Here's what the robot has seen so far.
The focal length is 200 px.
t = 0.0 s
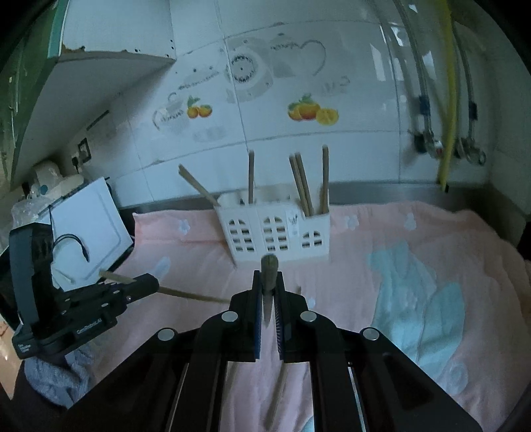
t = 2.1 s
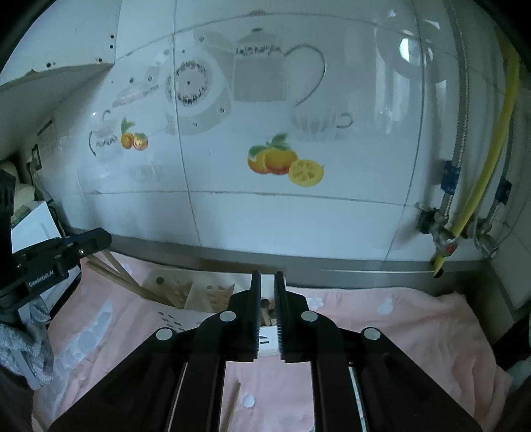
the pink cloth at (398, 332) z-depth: 0.291 m.
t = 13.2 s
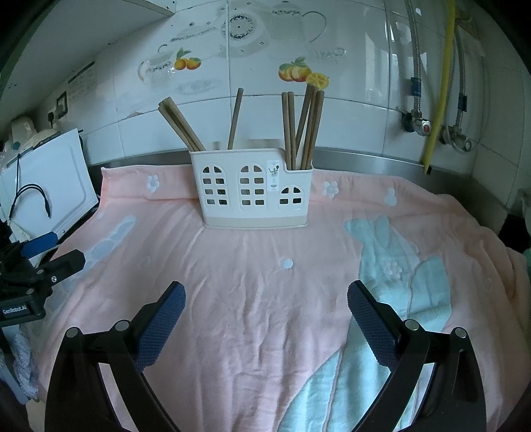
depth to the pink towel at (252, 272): 0.280 m.
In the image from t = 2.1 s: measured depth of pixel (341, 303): 0.325 m.
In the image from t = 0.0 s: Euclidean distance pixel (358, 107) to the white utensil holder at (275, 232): 0.298 m.
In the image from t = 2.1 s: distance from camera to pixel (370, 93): 0.183 m.
